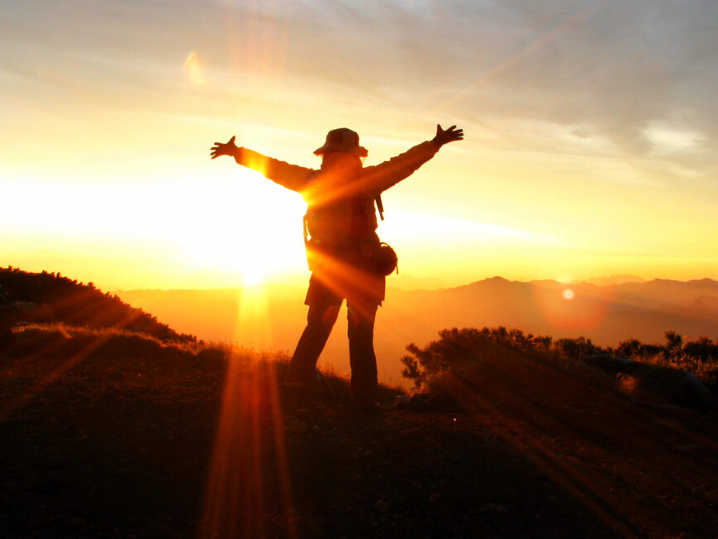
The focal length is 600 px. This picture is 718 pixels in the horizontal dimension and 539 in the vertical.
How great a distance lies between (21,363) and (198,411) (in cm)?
284

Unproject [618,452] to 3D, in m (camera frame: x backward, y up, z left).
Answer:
(-5.14, -1.57, -2.22)

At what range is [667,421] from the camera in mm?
6136

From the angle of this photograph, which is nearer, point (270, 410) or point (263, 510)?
point (263, 510)

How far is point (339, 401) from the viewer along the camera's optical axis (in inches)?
247

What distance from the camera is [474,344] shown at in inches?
356

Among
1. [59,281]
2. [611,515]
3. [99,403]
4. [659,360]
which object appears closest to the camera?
[611,515]

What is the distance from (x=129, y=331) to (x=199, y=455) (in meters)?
4.63

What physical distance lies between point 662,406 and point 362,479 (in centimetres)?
393

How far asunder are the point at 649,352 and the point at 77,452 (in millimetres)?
9427

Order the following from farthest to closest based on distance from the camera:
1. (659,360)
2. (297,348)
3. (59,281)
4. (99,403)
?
(59,281) → (659,360) → (297,348) → (99,403)

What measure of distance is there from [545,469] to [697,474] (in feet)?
4.25

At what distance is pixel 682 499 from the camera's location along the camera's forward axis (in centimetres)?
406

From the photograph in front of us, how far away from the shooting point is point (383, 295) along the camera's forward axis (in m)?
6.09

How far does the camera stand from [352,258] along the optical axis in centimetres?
612

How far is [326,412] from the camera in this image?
18.9ft

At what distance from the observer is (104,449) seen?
452 centimetres

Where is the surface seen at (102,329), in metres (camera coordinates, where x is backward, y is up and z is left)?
(-9.13, -0.91, 3.91)

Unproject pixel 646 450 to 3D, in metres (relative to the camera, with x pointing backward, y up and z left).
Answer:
(-5.24, -1.58, -2.51)

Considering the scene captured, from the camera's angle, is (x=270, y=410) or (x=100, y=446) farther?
(x=270, y=410)

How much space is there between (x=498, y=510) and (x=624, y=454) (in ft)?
6.34

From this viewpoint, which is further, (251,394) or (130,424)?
(251,394)

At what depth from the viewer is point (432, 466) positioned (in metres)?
4.44
